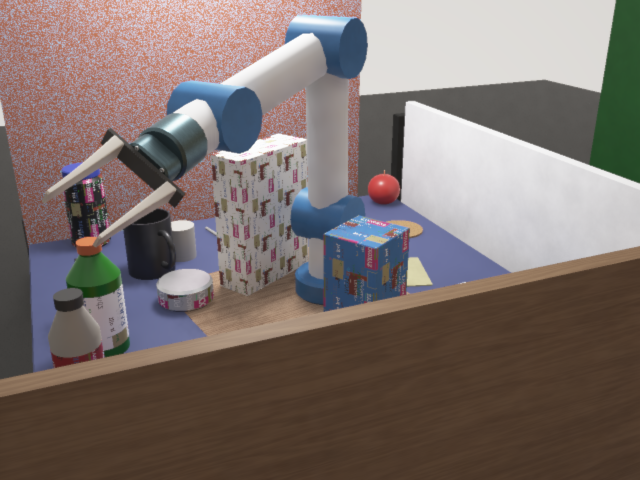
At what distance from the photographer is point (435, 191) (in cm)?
138.5

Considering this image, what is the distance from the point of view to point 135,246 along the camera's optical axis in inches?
42.21

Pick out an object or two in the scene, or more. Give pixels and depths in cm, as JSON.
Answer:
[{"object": "jar", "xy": [86, 206], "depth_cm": 117.1}, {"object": "mug", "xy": [150, 246], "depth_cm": 107.2}]

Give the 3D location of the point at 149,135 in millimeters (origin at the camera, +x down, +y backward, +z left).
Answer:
(-110, -699, 180)

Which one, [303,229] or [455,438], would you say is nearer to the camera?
[455,438]

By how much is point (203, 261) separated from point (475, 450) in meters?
0.68

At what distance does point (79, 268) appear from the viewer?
83.8 cm

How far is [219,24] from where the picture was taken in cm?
138.8

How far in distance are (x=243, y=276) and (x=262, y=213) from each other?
10.2 centimetres

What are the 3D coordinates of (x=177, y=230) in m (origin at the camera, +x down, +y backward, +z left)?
(-0.016, -1.136, 0.244)

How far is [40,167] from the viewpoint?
135.4 cm

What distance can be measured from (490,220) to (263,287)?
448mm

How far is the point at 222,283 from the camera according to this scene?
106.6cm

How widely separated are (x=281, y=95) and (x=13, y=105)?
719 millimetres

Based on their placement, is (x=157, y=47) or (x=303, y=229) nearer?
(x=303, y=229)

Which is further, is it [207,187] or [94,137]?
[207,187]

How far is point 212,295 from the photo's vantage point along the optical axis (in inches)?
40.14

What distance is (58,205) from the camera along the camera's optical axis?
1395 mm
